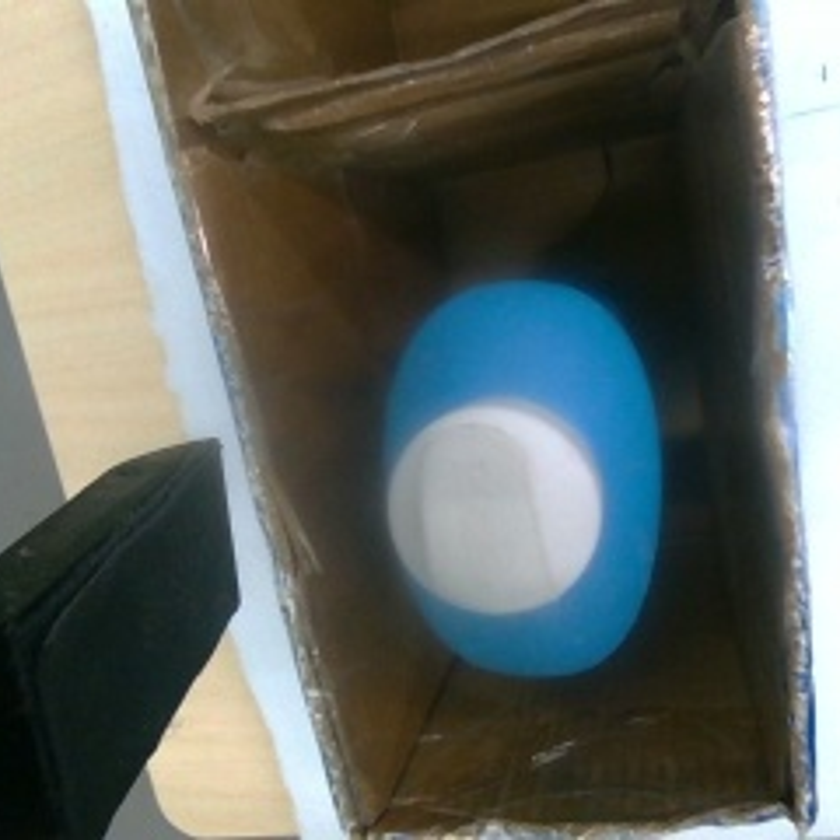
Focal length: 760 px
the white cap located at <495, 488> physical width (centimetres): 3
